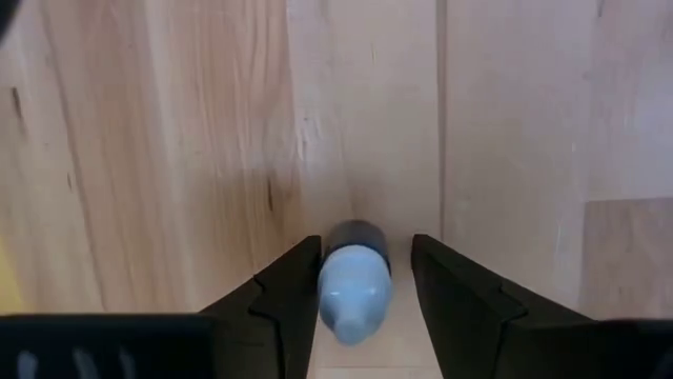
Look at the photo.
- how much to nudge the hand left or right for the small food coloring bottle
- 6 millimeters left
